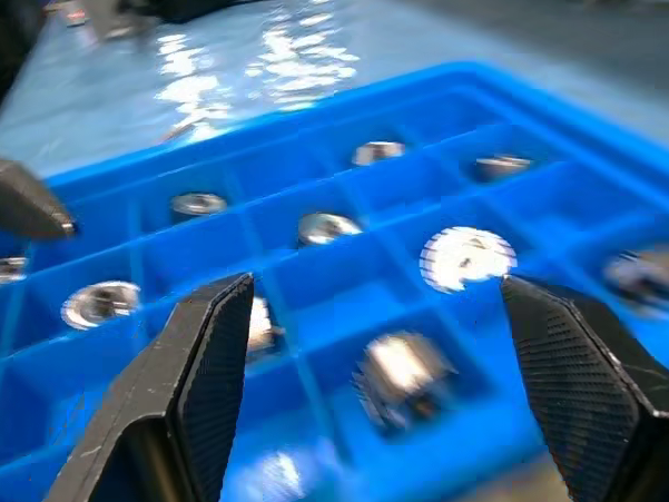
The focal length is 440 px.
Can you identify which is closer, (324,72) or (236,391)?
(236,391)

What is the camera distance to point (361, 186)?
0.733ft

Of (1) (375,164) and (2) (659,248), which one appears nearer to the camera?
(2) (659,248)

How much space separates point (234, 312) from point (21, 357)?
0.123 m

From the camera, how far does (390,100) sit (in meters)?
0.256

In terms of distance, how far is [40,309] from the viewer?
0.190 metres

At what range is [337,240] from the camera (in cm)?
18.4

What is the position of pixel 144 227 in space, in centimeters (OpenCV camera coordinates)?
(-10.3, -1.2, 23.3)

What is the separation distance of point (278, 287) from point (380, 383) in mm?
58

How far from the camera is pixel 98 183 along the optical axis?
217 mm

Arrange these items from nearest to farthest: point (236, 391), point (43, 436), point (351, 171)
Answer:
1. point (236, 391)
2. point (43, 436)
3. point (351, 171)

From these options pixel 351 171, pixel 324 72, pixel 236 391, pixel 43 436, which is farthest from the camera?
pixel 324 72

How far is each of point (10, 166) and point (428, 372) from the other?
151mm

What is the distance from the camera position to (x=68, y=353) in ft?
0.537

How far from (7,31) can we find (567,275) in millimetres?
1047

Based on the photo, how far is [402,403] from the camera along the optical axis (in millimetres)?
141

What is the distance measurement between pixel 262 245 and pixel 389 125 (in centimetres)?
11.4

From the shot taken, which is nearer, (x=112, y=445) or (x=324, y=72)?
(x=112, y=445)

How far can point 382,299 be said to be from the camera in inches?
7.52

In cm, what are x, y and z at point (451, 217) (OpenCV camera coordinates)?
(5.3, -1.5, 19.9)

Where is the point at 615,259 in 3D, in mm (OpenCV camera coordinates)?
(110, 4, 171)

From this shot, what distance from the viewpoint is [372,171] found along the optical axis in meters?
0.222
